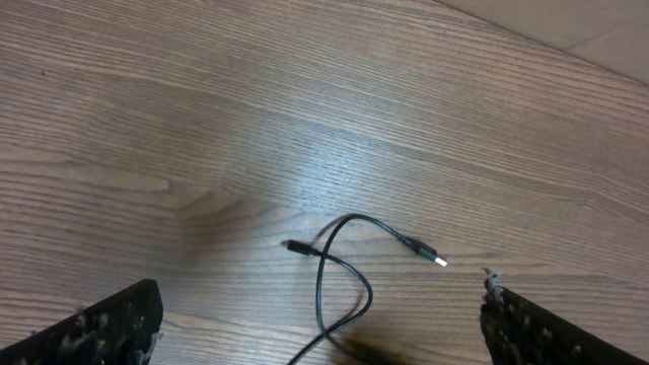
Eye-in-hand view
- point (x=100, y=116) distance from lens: 29cm
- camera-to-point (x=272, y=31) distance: 32cm
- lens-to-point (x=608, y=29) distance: 34cm
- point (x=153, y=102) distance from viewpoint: 30cm
